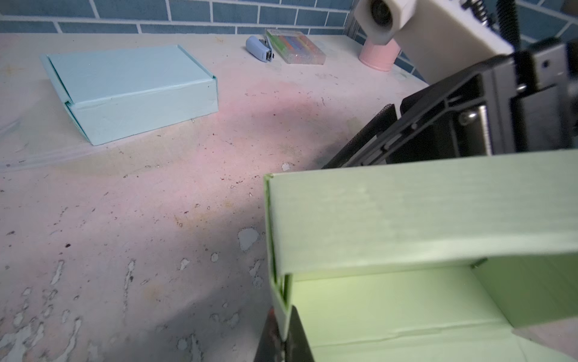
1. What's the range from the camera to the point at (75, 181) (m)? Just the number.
0.188
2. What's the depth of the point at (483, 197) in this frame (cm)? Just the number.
6.3
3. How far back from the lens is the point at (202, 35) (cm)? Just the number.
44.7
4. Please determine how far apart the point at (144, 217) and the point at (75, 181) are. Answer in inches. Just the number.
3.0
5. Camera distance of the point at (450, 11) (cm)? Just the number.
11.3
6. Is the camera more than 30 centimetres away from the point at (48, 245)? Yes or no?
No
